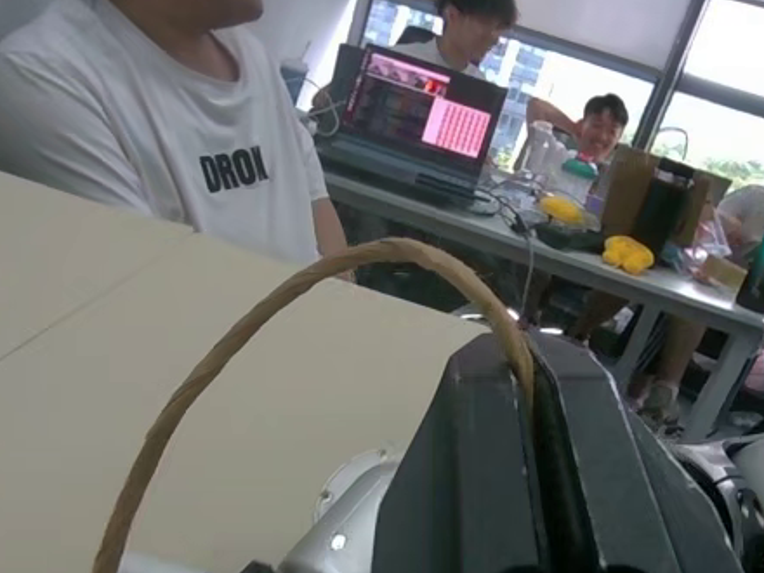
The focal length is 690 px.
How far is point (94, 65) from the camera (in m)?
0.779
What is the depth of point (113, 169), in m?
0.779
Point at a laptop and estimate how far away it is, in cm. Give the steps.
Position in the image: (419, 122)
Opposite edges: (347, 104), (487, 149)
Apparent size = √((487 - 347)² + (149 - 104)²) = 147 px
Real size ≈ 30.3 cm
Distance = focal length · real size / apparent size = 690 · 30.3 / 147 = 142.2 cm
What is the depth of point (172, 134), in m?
0.845
